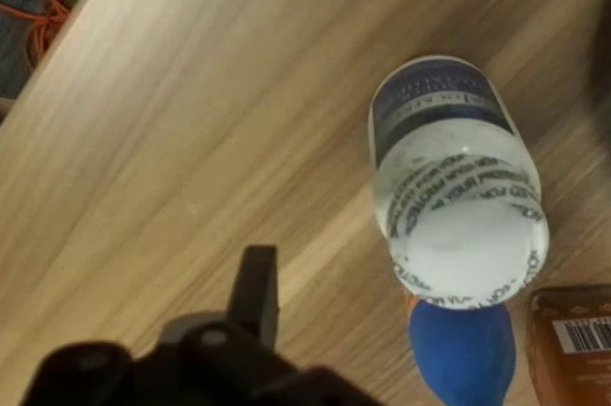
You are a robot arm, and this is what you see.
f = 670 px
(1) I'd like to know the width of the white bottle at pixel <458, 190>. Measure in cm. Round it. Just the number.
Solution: 4
